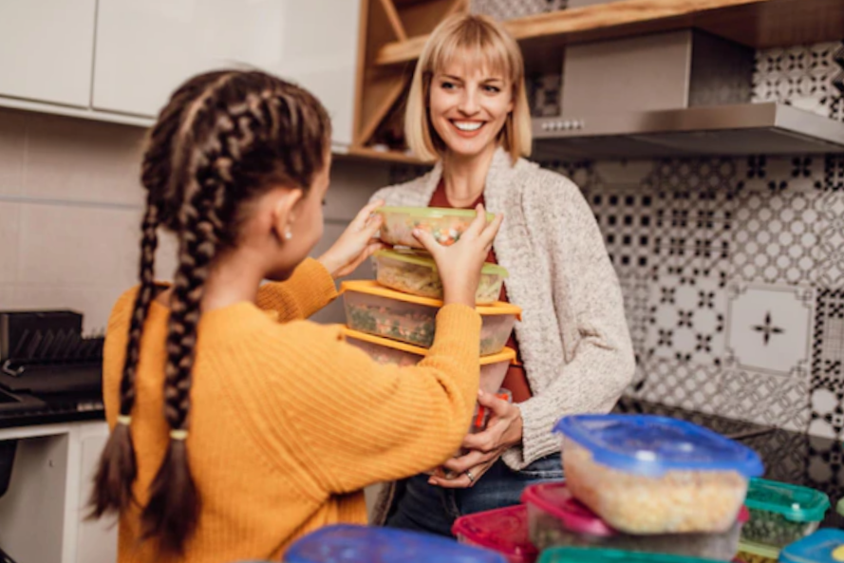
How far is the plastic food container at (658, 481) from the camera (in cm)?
67.3
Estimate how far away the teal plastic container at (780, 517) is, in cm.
87.0
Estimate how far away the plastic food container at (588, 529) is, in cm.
70.5
